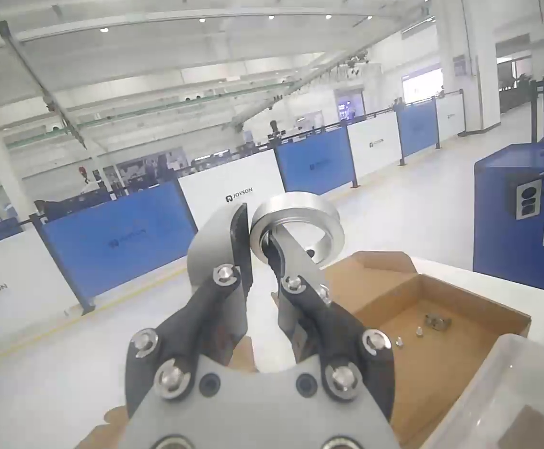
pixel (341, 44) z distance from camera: 5363mm
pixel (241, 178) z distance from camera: 3234mm
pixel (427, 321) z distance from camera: 484mm
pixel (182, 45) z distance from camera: 4152mm
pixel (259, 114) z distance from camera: 5332mm
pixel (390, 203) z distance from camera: 3100mm
